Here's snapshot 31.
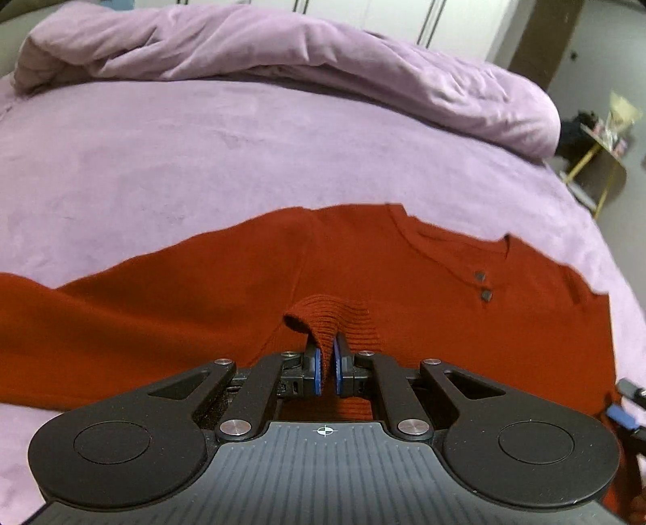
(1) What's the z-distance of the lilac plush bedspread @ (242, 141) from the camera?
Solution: around 37.0cm
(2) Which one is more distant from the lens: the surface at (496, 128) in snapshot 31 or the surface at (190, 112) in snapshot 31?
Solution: the surface at (496, 128) in snapshot 31
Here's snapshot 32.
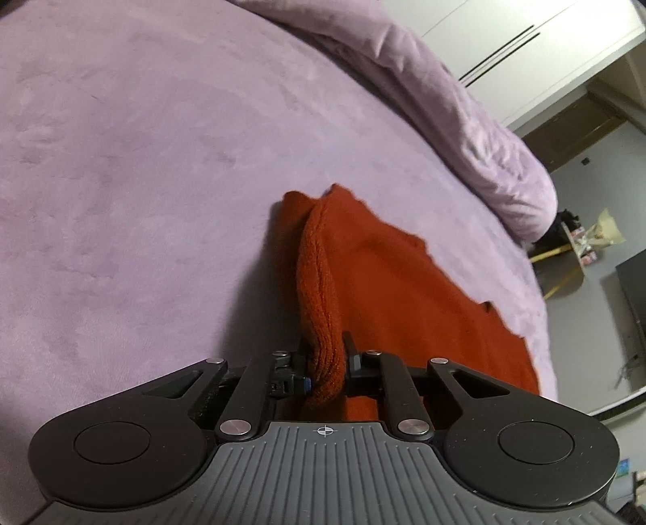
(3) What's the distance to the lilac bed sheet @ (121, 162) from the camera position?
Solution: around 15.7cm
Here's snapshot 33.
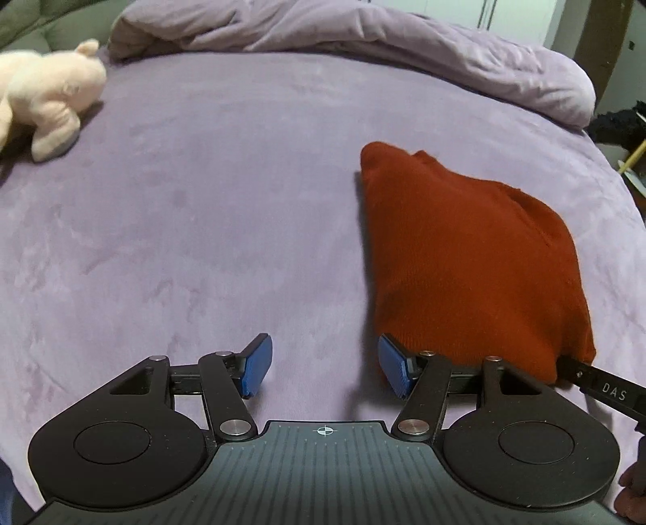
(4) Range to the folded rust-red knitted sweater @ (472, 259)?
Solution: around 19.5cm
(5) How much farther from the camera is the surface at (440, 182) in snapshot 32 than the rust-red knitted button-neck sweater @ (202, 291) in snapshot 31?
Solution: 33.2cm
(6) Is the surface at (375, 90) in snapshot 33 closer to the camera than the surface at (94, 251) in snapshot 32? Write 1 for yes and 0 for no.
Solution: 0
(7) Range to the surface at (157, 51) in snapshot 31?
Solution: around 46.8cm
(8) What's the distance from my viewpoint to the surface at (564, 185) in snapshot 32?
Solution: around 218.4cm
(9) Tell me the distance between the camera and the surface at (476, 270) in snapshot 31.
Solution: around 28.8cm
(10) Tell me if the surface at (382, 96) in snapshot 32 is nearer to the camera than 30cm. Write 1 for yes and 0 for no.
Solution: 0
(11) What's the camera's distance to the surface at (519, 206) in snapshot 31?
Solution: around 44.1cm
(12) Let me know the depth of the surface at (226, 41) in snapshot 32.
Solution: around 31.1cm
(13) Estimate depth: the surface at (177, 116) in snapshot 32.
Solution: around 20.4cm
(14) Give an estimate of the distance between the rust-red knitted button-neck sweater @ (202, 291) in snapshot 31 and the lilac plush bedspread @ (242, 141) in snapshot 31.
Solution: around 25.2cm
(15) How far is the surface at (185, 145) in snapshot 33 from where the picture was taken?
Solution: around 37.1cm
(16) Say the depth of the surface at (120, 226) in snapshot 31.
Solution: around 23.4cm
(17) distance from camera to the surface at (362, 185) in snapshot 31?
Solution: around 35.5cm
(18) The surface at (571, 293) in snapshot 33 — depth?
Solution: around 18.6cm
